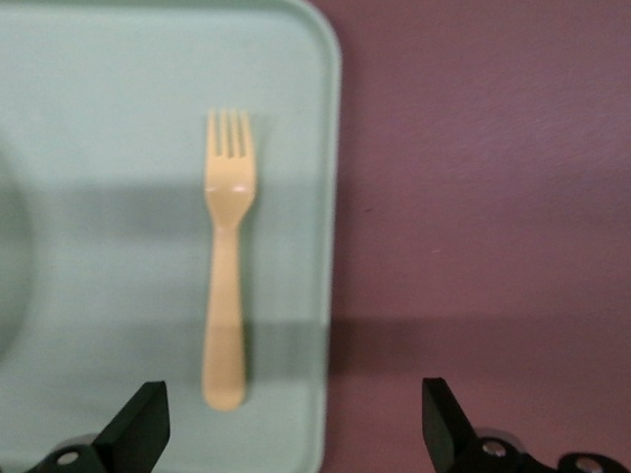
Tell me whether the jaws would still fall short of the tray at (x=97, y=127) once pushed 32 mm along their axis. Yes
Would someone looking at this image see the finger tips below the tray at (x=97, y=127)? Yes
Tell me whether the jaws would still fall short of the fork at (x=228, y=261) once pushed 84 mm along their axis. No
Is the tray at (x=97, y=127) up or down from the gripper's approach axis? Up
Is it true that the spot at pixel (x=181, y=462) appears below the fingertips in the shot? Yes
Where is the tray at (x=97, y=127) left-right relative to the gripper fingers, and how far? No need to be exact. 4 in to the left
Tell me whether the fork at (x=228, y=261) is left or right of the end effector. Left
